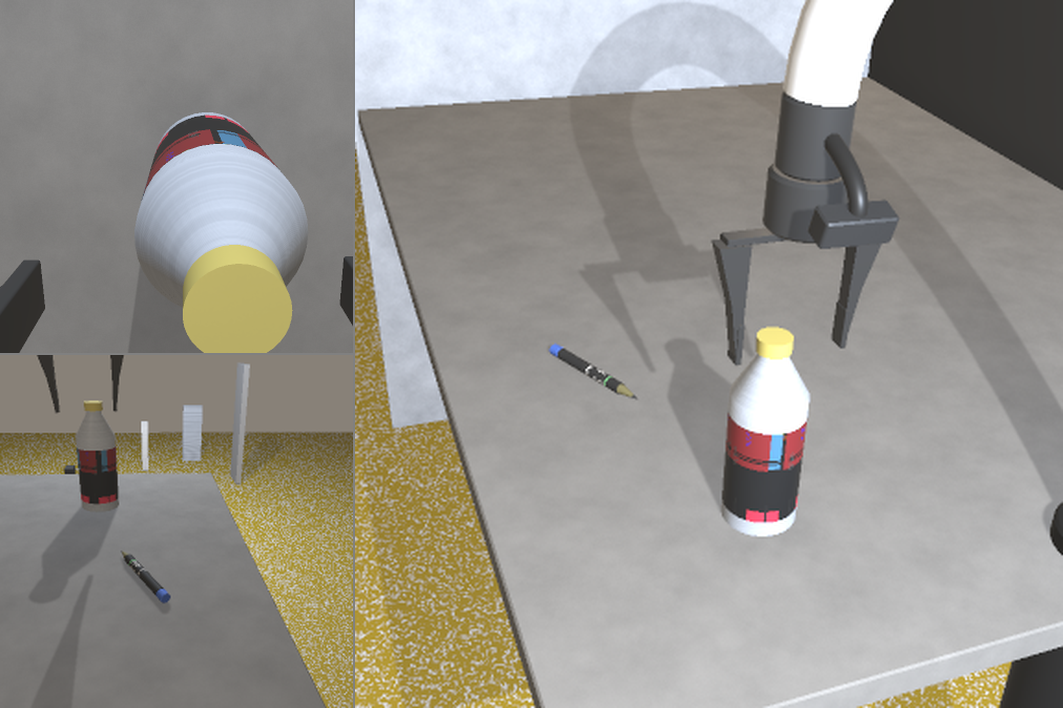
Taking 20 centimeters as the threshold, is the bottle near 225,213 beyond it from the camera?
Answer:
No.
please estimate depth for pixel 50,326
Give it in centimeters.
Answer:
33.3 centimeters.
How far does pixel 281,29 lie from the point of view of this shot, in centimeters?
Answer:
28.2 centimeters.
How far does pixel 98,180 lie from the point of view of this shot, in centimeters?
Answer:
30.6 centimeters.
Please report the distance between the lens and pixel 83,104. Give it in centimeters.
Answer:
29.5 centimeters.
